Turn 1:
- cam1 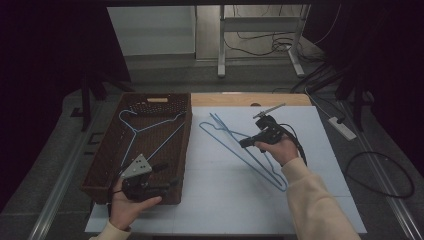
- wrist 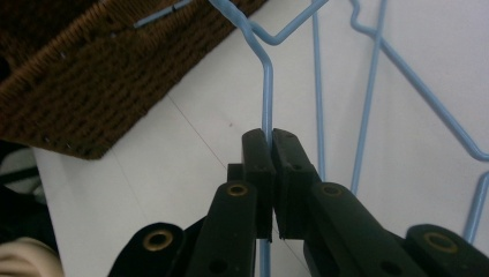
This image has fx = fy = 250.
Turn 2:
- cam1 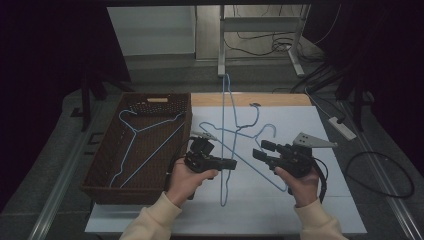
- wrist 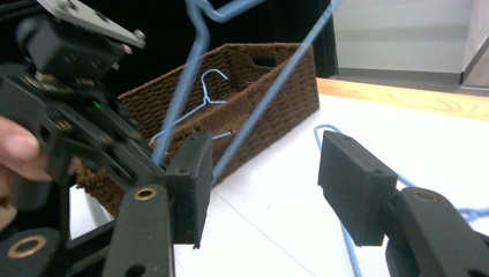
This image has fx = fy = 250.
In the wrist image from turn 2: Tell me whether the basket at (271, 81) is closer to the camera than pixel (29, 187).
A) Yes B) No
B
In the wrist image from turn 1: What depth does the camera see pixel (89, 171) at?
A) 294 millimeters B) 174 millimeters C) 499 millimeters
A
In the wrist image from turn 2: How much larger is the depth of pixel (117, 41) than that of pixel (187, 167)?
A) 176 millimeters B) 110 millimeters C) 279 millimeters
B
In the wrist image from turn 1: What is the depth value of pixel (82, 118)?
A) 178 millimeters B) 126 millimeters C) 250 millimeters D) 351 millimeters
C
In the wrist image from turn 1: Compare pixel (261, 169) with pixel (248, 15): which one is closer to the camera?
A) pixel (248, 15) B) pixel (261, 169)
B
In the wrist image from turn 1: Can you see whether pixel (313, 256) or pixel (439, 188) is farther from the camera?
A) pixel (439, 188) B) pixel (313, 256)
A
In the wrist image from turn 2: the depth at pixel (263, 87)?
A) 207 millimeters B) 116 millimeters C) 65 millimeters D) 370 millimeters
D
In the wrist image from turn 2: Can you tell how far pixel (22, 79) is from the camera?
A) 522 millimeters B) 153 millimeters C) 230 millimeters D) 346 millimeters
B
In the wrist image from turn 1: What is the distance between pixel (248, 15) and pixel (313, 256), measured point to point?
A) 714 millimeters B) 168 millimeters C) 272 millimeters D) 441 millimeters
C
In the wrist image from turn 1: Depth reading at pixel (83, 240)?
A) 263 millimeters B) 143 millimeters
A
